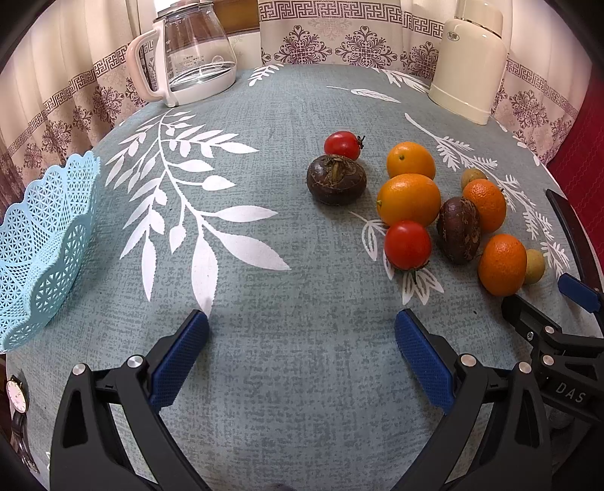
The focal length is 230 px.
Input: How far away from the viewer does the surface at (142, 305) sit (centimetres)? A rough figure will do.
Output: ~11 cm
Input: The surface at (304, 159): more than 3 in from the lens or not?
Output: yes
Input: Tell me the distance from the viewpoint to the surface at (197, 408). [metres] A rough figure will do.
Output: ~0.08 m
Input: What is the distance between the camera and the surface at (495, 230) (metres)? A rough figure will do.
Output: ~0.13 m
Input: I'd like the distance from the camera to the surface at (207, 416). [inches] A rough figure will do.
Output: ~3 in
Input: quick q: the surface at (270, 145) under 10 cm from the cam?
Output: no
